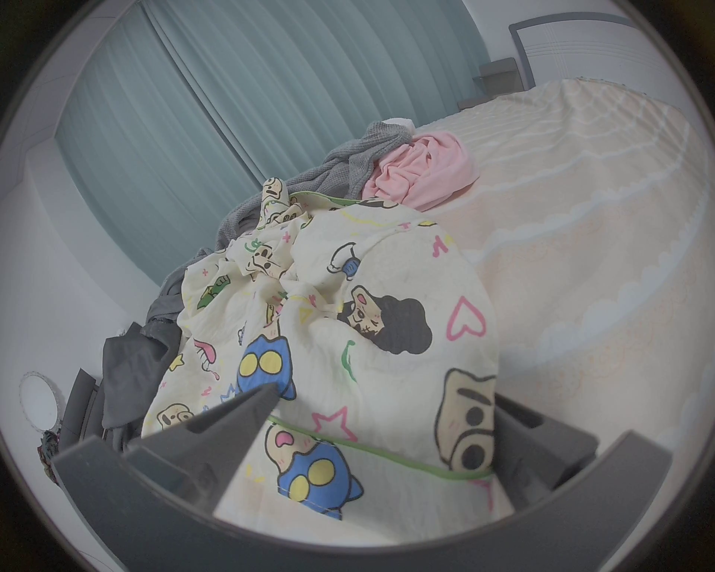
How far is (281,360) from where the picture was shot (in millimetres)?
89

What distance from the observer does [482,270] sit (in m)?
0.11

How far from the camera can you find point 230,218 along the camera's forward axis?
0.27 meters

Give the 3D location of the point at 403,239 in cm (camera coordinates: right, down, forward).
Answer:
(2.7, -2.6, 10.7)

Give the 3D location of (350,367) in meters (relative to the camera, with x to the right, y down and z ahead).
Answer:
(-0.003, 0.040, 0.091)

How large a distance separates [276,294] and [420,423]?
0.13 metres

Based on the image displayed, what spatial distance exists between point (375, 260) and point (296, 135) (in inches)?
47.73

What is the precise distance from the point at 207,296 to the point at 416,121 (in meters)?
1.34

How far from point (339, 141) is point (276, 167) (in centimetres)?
40.8

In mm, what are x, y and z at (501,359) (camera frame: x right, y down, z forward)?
(66, 33, 72)

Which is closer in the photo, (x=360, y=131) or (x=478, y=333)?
(x=478, y=333)

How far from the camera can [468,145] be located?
0.28m

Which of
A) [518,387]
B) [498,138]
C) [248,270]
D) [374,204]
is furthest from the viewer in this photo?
[498,138]

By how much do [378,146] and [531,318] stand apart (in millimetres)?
207

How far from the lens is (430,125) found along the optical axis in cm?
62.2

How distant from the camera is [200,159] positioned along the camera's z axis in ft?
2.84

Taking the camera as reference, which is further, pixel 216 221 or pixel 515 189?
pixel 216 221

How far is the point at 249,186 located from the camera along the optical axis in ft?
3.43

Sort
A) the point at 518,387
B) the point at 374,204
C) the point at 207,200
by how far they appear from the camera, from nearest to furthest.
the point at 518,387, the point at 374,204, the point at 207,200

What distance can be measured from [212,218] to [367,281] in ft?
5.08

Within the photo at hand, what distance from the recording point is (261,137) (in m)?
0.88

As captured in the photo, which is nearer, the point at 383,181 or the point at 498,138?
the point at 383,181

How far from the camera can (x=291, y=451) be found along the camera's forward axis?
7.2cm
